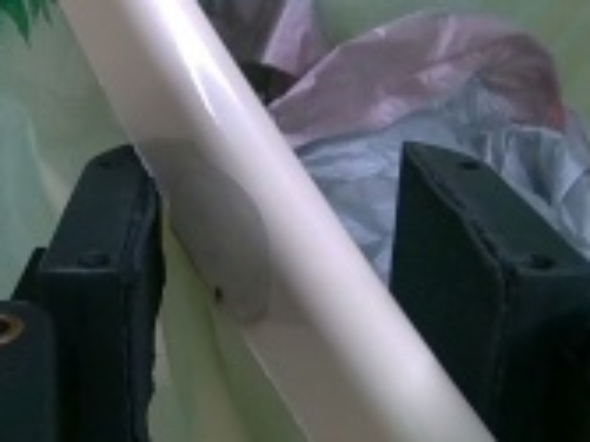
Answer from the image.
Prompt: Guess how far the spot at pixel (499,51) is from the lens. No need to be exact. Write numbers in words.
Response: One hundred seventy-five millimetres

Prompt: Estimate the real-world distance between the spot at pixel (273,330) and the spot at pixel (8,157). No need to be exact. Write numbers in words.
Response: Sixty-one millimetres

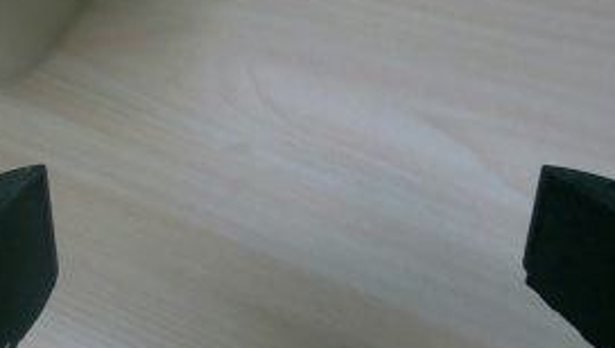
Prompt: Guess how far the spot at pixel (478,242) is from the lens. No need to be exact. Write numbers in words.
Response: One hundred seventy millimetres

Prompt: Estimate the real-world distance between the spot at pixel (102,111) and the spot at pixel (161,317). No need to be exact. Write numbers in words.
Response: Eighty-five millimetres

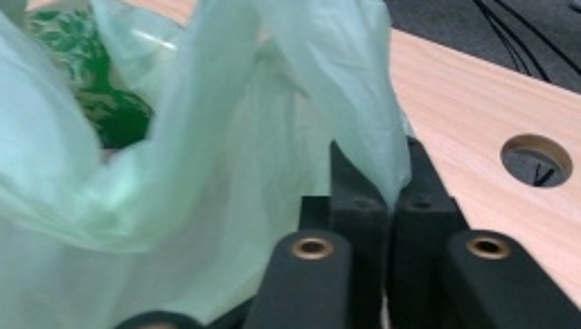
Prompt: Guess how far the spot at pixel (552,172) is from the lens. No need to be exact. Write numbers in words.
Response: Three hundred forty-two millimetres

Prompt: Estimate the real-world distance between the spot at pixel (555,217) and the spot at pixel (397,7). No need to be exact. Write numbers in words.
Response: One thousand three hundred fifty-one millimetres

